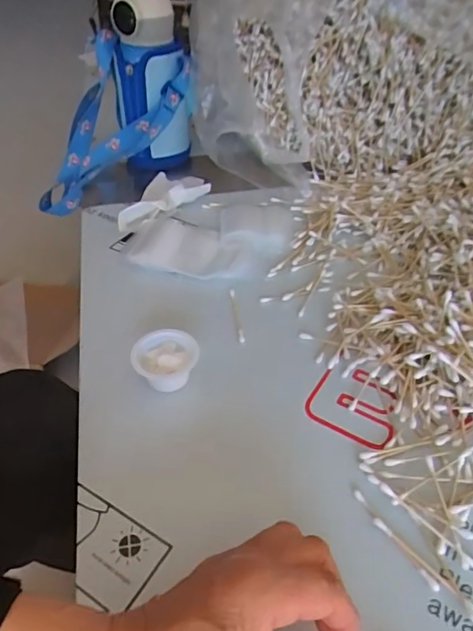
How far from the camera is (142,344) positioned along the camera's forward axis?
415mm

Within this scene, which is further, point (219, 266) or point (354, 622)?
point (219, 266)

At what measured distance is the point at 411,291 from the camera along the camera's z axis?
48.4 centimetres

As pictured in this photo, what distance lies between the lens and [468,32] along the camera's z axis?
22.97 inches

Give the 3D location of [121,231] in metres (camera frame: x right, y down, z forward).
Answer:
(-0.131, -0.096, 0.574)

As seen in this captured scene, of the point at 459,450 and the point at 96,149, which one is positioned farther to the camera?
the point at 96,149

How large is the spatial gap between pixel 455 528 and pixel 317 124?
18.35 inches

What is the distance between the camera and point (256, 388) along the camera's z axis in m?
0.41

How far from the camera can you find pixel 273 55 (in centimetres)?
63.5

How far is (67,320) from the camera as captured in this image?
1254 mm

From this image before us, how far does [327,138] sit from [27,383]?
1.469 feet

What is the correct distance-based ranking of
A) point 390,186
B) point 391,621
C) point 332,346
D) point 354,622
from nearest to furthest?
point 354,622, point 391,621, point 332,346, point 390,186

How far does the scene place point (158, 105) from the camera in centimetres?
64.0

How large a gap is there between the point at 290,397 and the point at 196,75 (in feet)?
1.48

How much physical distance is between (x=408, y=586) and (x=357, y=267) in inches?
12.30

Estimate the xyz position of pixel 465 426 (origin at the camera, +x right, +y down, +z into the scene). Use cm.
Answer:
(17.3, 8.4, 38.0)

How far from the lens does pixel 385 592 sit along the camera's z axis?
301 mm

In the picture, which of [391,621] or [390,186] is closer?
[391,621]

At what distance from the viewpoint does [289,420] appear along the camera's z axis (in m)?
0.40

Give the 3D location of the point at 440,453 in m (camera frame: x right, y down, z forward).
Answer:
(0.146, 0.098, 0.358)

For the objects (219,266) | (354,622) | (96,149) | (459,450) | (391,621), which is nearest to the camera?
(354,622)

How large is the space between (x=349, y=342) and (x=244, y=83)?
14.30 inches

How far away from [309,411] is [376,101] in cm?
42.4
